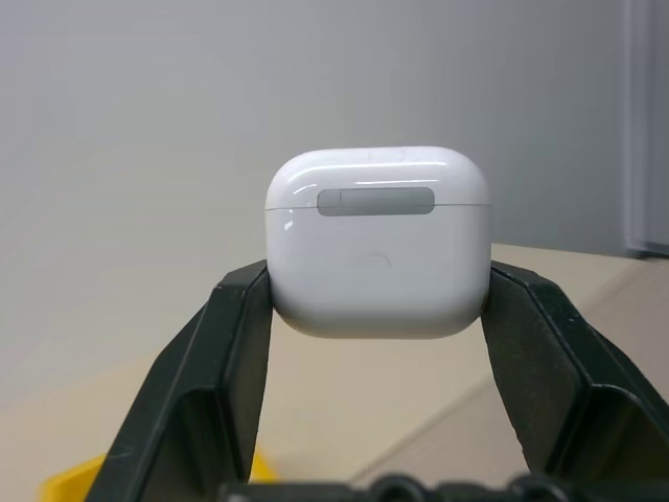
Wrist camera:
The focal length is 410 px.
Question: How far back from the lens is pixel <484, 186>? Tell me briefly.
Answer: Pixel <484, 186> sits 3.4 in from the camera.

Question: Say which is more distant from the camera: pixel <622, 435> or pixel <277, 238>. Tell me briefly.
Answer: Between pixel <622, 435> and pixel <277, 238>, the greater distance from the camera belongs to pixel <277, 238>.

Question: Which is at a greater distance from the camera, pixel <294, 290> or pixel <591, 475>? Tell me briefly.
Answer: Checking pixel <294, 290> against pixel <591, 475>, the farther from the camera turns out to be pixel <294, 290>.

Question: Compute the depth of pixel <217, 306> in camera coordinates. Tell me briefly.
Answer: From where the picture was taken, pixel <217, 306> is about 3.0 in away.

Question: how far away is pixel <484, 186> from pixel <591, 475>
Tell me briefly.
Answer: In the real scene, pixel <591, 475> and pixel <484, 186> are separated by 2.2 in, point to point.

